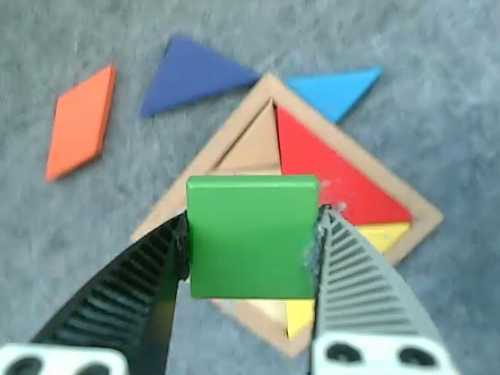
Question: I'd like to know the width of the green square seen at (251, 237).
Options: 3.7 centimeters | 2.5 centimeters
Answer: 3.7 centimeters

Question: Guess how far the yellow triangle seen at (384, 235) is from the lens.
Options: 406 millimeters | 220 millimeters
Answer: 220 millimeters

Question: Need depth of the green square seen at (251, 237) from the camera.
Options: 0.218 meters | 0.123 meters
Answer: 0.123 meters

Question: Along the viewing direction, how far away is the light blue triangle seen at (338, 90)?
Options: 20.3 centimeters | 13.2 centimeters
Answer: 20.3 centimeters

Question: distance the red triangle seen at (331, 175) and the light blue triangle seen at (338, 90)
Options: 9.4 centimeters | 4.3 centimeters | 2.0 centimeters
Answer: 4.3 centimeters

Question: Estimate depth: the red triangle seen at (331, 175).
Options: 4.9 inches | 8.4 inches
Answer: 8.4 inches

